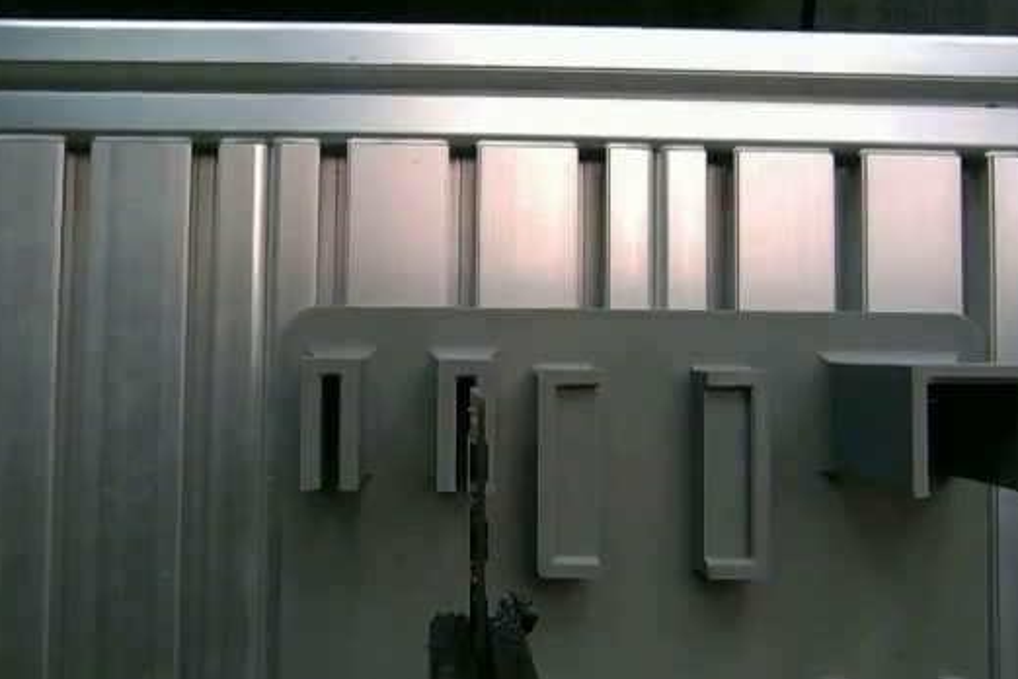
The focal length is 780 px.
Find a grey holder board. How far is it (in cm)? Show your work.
Position in the image: (872, 598)
Edges: (280, 525), (987, 533)
Size in the image = sqrt((987 - 280)**2 + (533 - 525)**2) = 707 px
Actual size ~ 21.0 cm
Distance = focal length * actual size / size in the image = 780 * 21.0 / 707 = 23.2 cm
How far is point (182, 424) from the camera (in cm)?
23.1
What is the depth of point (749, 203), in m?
0.23
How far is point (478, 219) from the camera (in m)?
0.23
